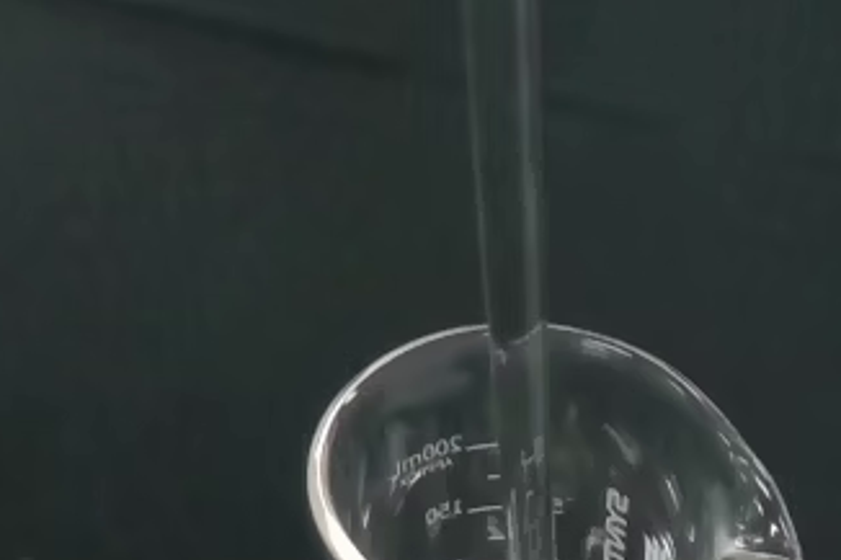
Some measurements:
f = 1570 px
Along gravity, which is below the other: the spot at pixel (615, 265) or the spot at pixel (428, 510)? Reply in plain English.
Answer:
It's the spot at pixel (615, 265).
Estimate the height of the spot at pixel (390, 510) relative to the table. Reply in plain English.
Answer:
It's 76mm up.
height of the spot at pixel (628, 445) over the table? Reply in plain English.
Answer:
Its height is 85mm.
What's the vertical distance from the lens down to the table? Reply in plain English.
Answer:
The camera is at 285mm.
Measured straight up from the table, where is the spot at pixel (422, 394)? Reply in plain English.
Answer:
Its height is 93mm.
